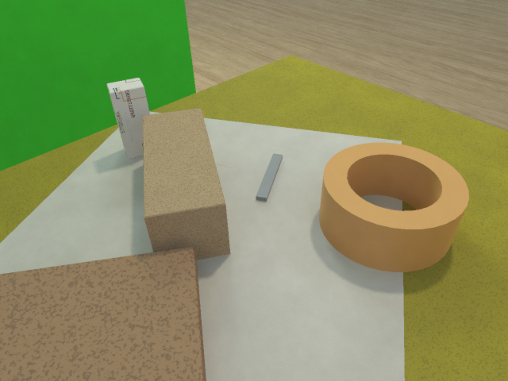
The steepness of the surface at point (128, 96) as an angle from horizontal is 90°.
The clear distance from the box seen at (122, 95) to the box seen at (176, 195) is 14 mm.
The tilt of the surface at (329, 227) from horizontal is 90°.
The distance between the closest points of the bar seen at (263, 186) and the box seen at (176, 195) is 36 mm.
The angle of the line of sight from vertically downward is 51°.
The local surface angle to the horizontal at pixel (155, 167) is 0°.
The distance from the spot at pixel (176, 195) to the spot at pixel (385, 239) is 162 mm.
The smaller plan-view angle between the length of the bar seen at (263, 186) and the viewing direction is 16°.
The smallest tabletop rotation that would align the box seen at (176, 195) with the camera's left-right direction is 77°.
